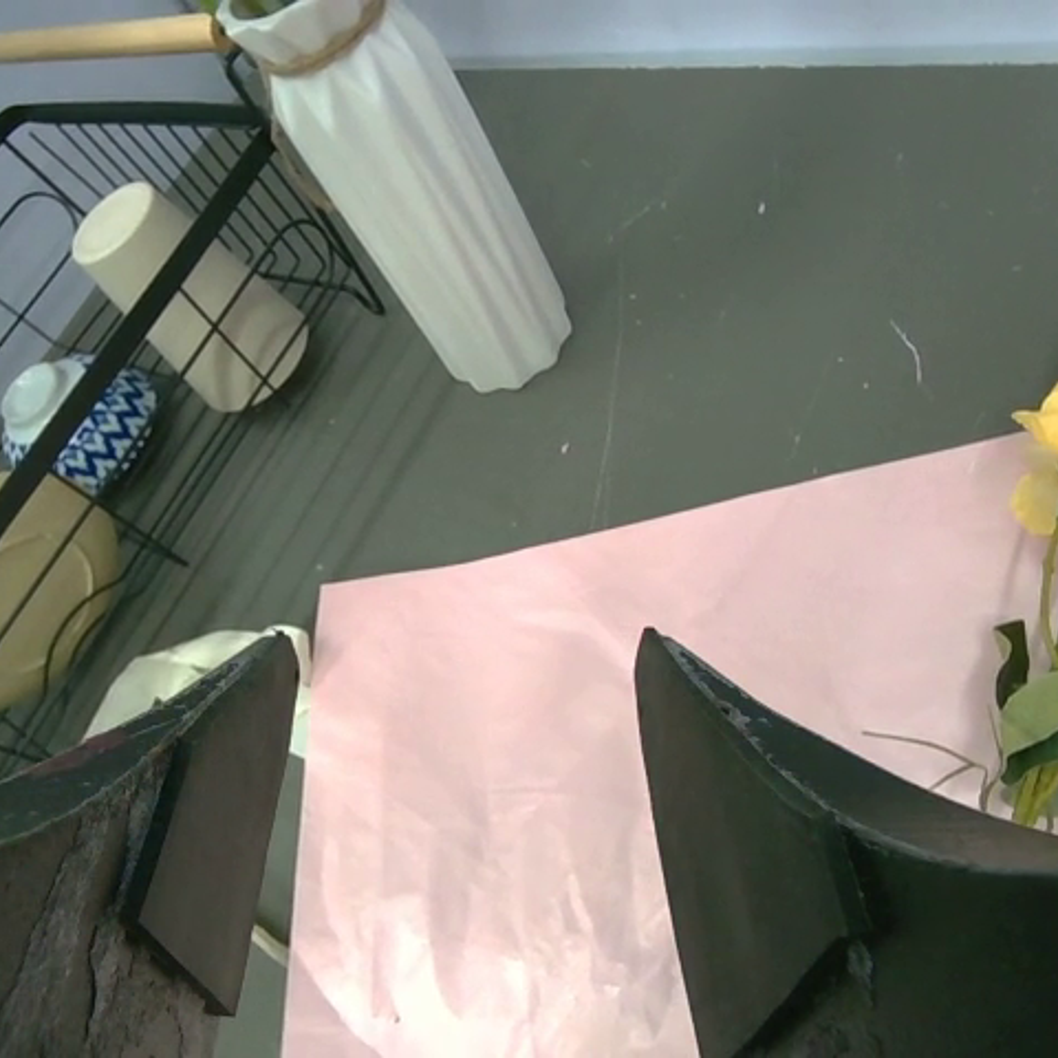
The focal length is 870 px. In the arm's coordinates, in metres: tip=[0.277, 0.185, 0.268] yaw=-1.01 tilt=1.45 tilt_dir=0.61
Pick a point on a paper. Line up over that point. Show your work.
Paper: at (483, 909)
Spot straight below the gripper: (712, 894)
Gap right in the picture ≈ -0.098 m
Gap up in the picture ≈ 0.000 m
Picture right, in the arm's axes = (cos(yaw), sin(yaw)) = (cos(-1.01), sin(-1.01)) = (0.532, -0.847)
Picture up, in the arm's axes = (-sin(yaw), cos(yaw)) = (0.847, 0.532)
Move = gap right × picture right + gap up × picture up = -0.098 × (0.532, -0.847) + 0.000 × (0.847, 0.532) = (-0.052, 0.083) m
Target = tip + move = (0.277, 0.185) + (-0.052, 0.083) = (0.225, 0.268) m
Distance to move = √((-0.052)² + 0.083²) = 0.098 m
Lined up already (within 0.02 m)? 0.098 ≥ 0.02, so no
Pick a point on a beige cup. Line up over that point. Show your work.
Beige cup: at (126, 236)
Spot straight below the gripper: (712, 894)
Gap right in the picture ≈ -0.242 m
Gap up in the picture ≈ 0.327 m
Picture right, in the arm's axes = (cos(yaw), sin(yaw)) = (cos(-1.01), sin(-1.01)) = (0.532, -0.847)
Picture up, in the arm's axes = (-sin(yaw), cos(yaw)) = (0.847, 0.532)
Move = gap right × picture right + gap up × picture up = -0.242 × (0.532, -0.847) + 0.327 × (0.847, 0.532) = (0.148, 0.379) m
Target = tip + move = (0.277, 0.185) + (0.148, 0.379) = (0.425, 0.564) m
Distance to move = √(0.148² + 0.379²) = 0.407 m
Lined up already (within 0.02 m)? 0.407 ≥ 0.02, so no
